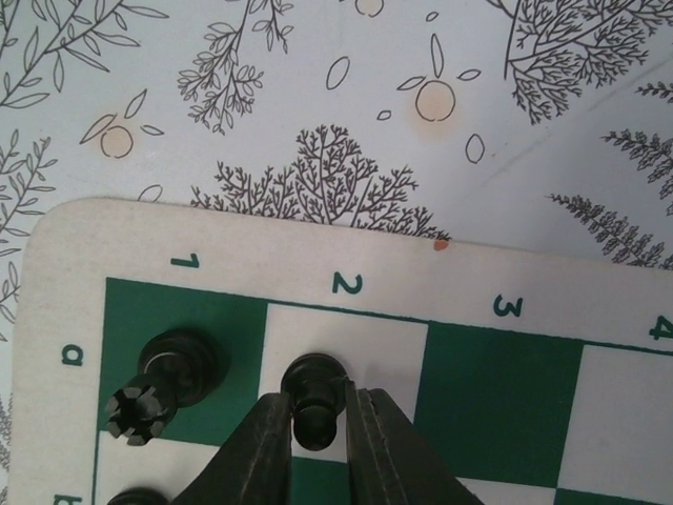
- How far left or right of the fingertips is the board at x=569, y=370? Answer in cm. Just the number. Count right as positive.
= +5.7
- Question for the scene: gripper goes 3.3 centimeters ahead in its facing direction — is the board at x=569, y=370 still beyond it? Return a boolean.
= false
